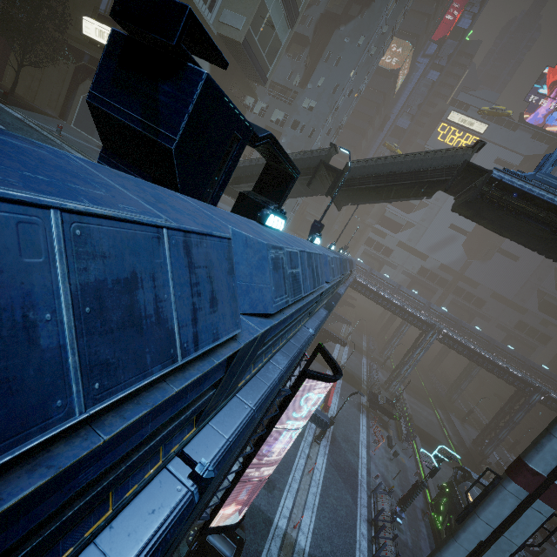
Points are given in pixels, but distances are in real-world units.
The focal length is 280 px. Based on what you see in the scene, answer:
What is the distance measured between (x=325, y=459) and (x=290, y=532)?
23.5ft

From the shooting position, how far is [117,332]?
1384mm

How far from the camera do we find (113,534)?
2033 mm

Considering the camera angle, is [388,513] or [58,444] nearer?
[58,444]

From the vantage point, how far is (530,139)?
216 feet

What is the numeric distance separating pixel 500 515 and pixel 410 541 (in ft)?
27.9

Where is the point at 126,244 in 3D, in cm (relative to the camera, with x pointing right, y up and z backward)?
(-81, 18, -148)

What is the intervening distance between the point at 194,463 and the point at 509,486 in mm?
17635

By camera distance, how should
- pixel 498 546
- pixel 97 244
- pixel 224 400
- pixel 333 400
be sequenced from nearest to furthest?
pixel 97 244, pixel 224 400, pixel 498 546, pixel 333 400

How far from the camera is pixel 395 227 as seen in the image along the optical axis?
76.1 m

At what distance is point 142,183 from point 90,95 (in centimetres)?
257

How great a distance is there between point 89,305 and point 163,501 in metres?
2.12

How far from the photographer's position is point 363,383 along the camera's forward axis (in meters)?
38.9

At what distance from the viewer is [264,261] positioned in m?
3.55

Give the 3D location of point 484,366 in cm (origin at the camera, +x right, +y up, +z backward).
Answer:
(2702, -1160, -3656)

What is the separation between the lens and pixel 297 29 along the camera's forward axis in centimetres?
3703

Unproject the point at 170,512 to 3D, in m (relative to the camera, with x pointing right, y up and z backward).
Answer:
(-0.91, -1.96, -2.34)

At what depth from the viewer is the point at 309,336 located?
26.1 ft

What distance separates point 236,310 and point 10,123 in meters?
16.3

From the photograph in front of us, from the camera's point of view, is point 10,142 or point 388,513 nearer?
point 10,142

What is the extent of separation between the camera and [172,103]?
3648 mm

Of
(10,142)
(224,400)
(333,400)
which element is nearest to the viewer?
(10,142)
